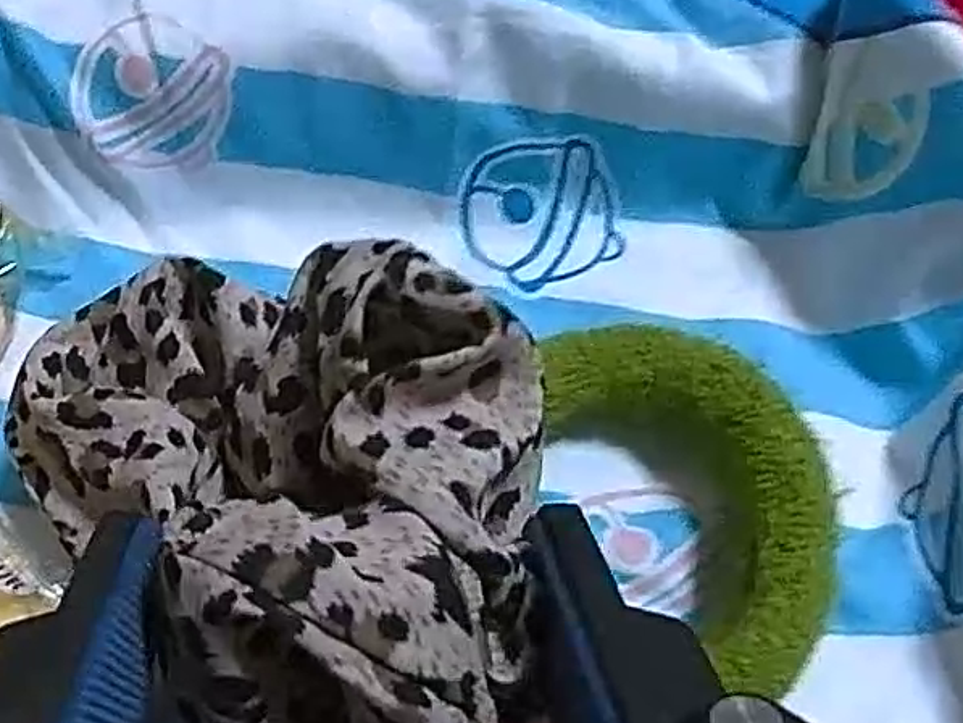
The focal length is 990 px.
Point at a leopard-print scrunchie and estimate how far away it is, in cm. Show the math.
Pixel: (326, 449)
Edges: (159, 628), (538, 370)
Size in pixels = sqrt((538 - 159)^2 + (628 - 370)^2) = 458 px
Real size: about 5.6 cm
Depth = focal length * real size / size in pixels = 990 * 5.6 / 458 = 12.1 cm
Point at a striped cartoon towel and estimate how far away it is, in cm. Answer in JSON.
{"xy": [775, 150], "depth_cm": 19.3}
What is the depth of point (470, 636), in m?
0.100
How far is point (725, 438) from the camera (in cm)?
15.7
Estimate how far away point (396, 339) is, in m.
0.128
